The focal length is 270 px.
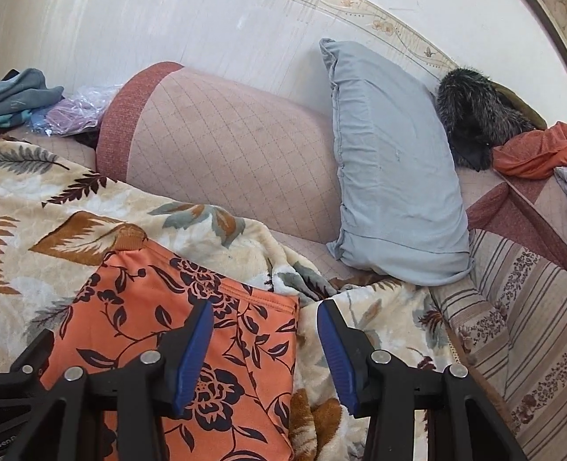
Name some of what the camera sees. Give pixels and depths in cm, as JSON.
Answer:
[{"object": "grey pillow", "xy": [385, 186], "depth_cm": 44.5}]

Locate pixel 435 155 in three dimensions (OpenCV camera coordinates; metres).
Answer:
(0.363, -0.176, 0.553)

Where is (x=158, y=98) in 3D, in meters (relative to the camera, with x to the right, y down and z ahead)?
(-0.237, -0.258, 0.440)

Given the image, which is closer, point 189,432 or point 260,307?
point 189,432

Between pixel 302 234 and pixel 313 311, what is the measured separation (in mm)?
256

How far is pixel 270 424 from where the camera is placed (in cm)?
19.6

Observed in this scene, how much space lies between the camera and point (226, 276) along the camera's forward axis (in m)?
0.33

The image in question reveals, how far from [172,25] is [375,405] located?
0.86m

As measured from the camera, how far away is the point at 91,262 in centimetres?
28.1

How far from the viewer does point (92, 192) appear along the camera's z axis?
1.198 ft

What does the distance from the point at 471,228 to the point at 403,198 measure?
34.9 centimetres

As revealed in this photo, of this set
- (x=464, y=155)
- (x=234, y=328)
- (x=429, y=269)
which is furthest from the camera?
(x=464, y=155)

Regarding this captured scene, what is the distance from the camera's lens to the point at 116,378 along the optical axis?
63 millimetres

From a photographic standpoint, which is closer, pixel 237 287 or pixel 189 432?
pixel 189 432

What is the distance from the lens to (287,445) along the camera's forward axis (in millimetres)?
181

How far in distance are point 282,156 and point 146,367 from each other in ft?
1.58

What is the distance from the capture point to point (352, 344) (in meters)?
0.08

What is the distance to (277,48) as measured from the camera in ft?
2.05
